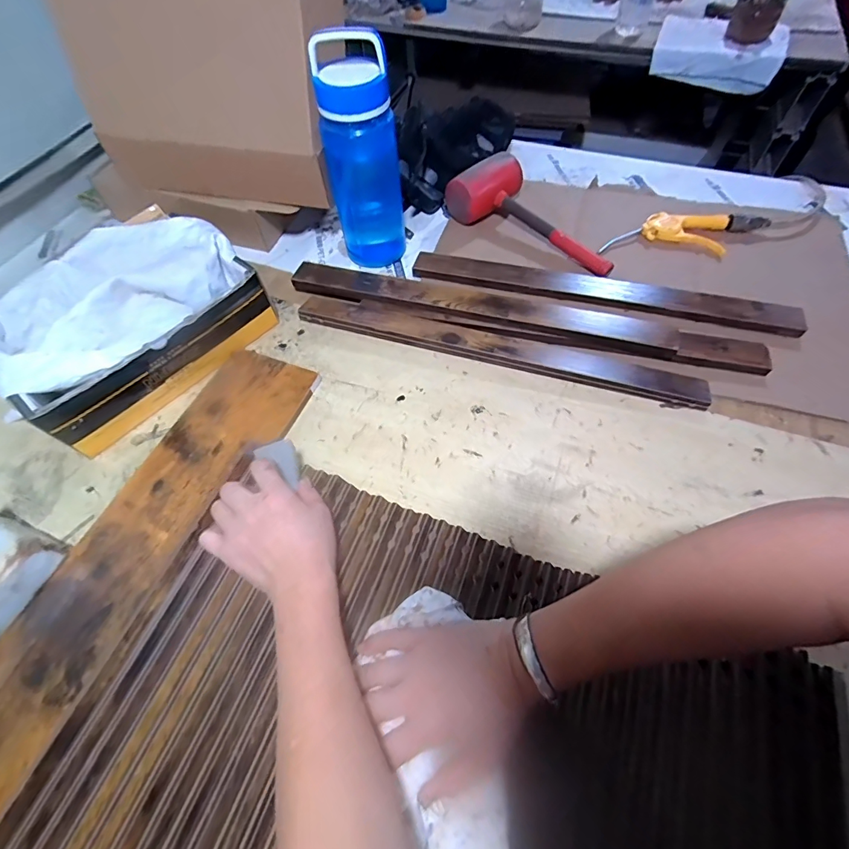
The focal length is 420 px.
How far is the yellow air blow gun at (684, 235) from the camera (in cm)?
69.6
